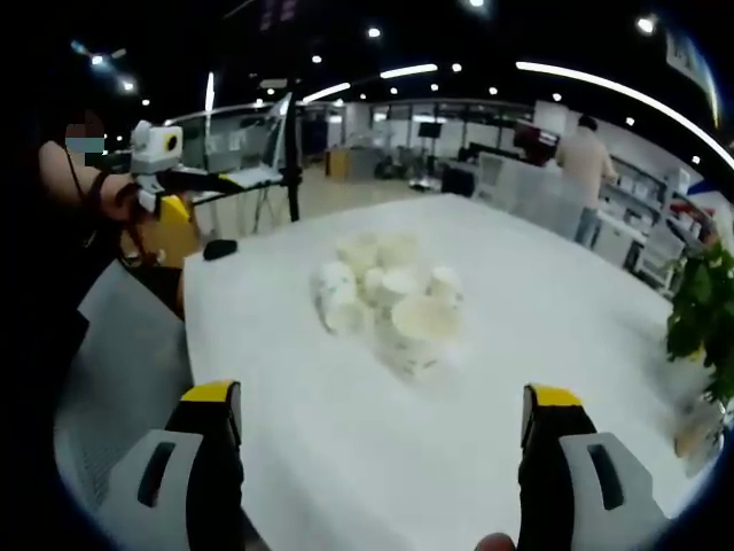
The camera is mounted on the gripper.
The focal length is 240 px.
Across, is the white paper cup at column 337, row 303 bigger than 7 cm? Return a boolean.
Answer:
false
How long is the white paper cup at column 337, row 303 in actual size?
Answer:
10.6 cm
